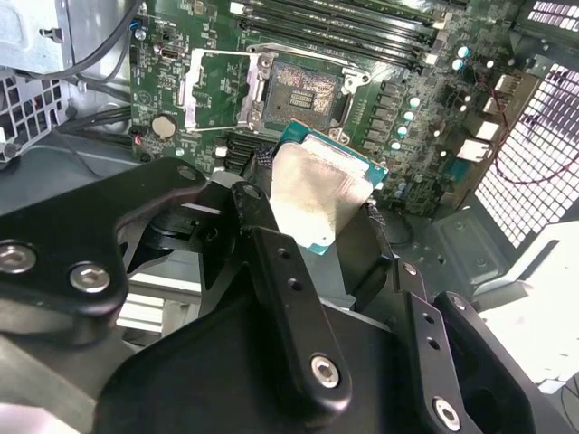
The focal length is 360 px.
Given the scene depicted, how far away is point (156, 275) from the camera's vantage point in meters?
0.224

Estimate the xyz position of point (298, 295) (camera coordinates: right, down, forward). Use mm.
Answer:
(2, 17, 76)

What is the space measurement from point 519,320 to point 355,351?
22.5cm

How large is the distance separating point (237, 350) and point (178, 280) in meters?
0.170

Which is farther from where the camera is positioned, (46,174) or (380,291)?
(46,174)

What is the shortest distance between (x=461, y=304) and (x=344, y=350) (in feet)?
0.176

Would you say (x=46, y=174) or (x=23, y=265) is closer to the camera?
(x=23, y=265)

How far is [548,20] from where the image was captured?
23.4 centimetres

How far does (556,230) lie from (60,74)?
0.323m

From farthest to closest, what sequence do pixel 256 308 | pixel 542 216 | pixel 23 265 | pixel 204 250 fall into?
1. pixel 542 216
2. pixel 204 250
3. pixel 256 308
4. pixel 23 265

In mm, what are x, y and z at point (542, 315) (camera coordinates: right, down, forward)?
(177, 69, 246)

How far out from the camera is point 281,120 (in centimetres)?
31.2

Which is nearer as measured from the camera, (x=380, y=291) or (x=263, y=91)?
(x=380, y=291)

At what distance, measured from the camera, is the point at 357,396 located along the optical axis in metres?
0.068

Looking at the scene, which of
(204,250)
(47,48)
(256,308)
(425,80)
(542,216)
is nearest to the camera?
(256,308)

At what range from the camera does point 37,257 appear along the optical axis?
0.059 meters

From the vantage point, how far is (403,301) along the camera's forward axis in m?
0.097

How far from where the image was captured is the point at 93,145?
343 mm

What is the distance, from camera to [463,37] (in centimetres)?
27.3

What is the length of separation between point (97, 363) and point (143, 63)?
290 millimetres

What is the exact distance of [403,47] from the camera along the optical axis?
276 millimetres

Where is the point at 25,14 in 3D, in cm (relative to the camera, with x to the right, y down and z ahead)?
(-14.7, -11.2, 19.9)

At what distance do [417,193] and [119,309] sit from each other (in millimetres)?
337
